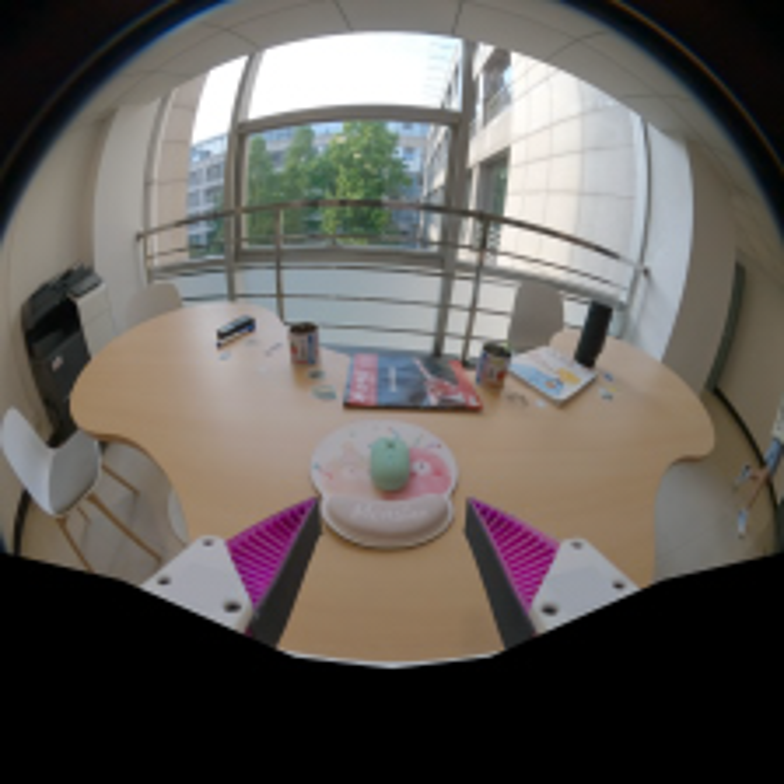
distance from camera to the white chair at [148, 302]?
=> 117.5 cm, roughly.
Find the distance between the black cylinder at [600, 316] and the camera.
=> Approximately 74.8 cm.
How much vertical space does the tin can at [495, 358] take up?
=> I'd say 8.3 cm.
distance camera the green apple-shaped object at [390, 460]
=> Close to 42.8 cm.
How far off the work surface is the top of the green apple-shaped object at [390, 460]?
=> Its top is 4.5 cm up.
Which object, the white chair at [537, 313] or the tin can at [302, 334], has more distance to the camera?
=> Looks like the white chair.
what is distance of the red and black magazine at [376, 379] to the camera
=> The red and black magazine at [376, 379] sits about 66.6 cm away.
